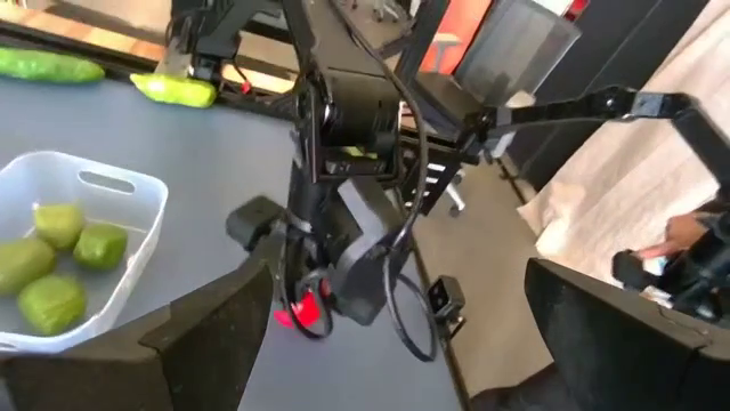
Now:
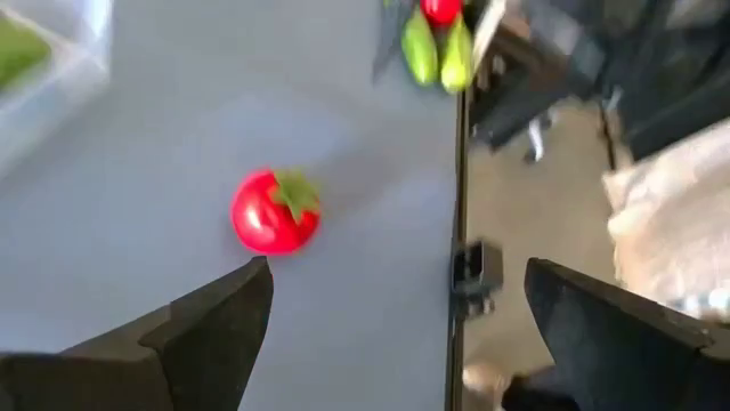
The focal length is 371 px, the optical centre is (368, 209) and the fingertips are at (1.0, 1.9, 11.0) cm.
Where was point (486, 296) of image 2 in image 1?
[458, 313]
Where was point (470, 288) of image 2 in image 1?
[446, 310]
